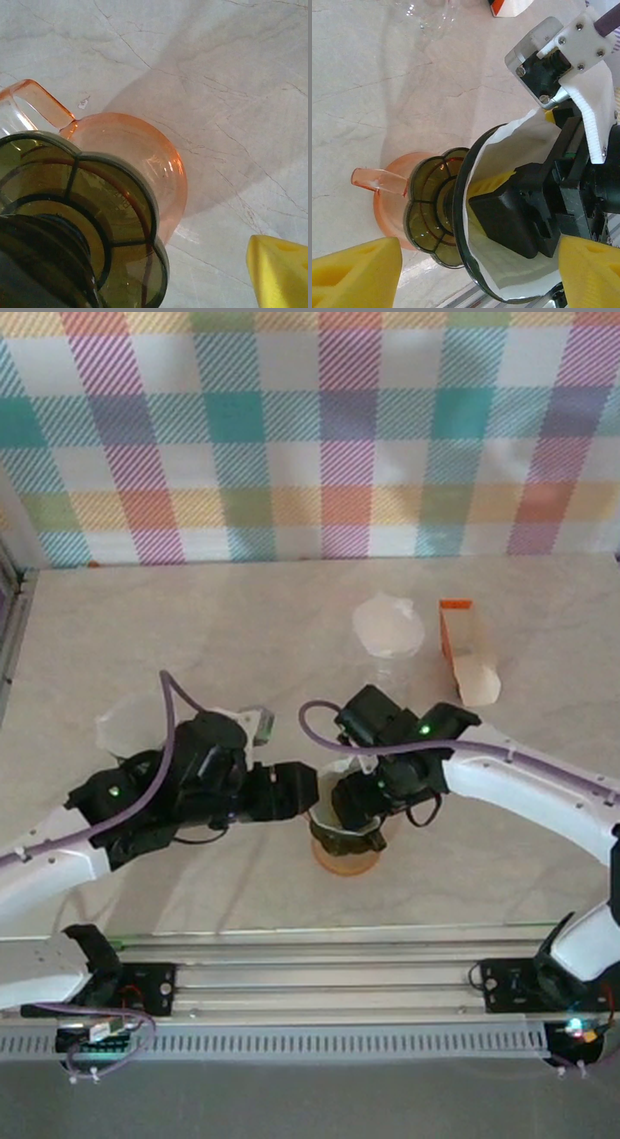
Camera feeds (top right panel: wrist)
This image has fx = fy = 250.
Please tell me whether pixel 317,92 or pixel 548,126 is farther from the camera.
pixel 317,92
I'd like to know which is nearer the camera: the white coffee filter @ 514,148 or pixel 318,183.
white coffee filter @ 514,148
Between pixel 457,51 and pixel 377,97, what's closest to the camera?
pixel 377,97
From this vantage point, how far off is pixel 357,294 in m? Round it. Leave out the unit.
0.06
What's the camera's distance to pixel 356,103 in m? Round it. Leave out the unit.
0.26
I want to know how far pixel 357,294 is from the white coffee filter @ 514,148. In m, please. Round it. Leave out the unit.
0.13
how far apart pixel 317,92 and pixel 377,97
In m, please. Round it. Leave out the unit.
0.06
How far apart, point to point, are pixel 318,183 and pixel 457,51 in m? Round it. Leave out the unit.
0.24
